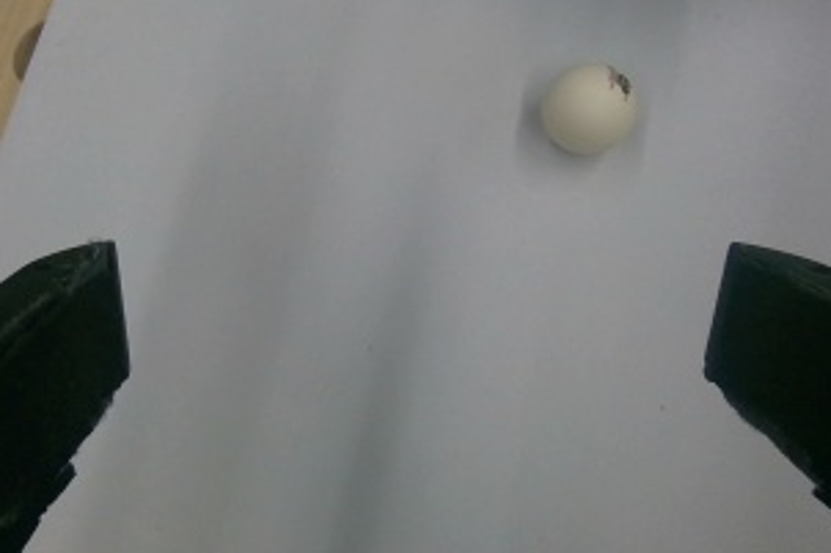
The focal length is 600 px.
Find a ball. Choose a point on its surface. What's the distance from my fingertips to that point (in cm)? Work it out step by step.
Where the fingertips would meet: at (413, 262), depth ≈ 11.4 cm
Ball: at (592, 108), depth ≈ 25.4 cm
Ahead = object depth - fingertip depth = 25.4 - 11.4 = 14.0 cm
Right of the fingertips ≈ 8.8 cm
Down from the fingertips ≈ -5.6 cm
Total distance = sqrt(ahead^2 + right^2 + down^2) = sqrt(14.0^2 + 8.8^2 + (-5.6)^2) = 17.5 cm
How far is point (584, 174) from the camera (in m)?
0.28
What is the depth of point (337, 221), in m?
0.30
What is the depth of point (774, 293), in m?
0.07
